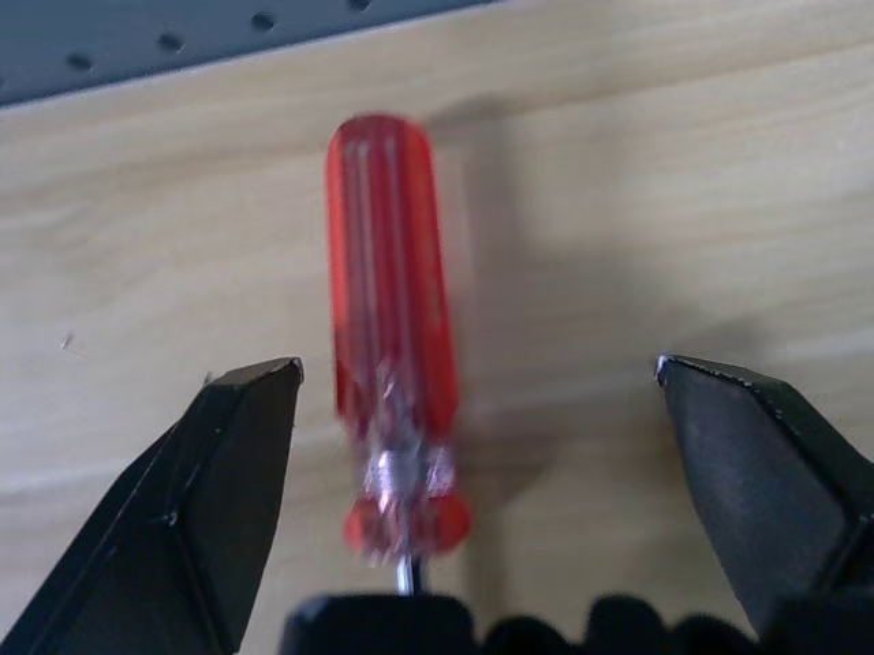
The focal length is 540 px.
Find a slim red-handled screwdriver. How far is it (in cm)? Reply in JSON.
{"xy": [389, 369], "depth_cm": 9.9}
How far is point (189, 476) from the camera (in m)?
0.064
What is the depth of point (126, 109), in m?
0.143
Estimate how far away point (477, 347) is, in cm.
11.5
